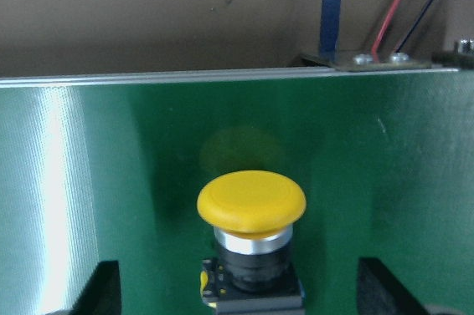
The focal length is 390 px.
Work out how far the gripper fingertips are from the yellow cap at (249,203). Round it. 4 cm.
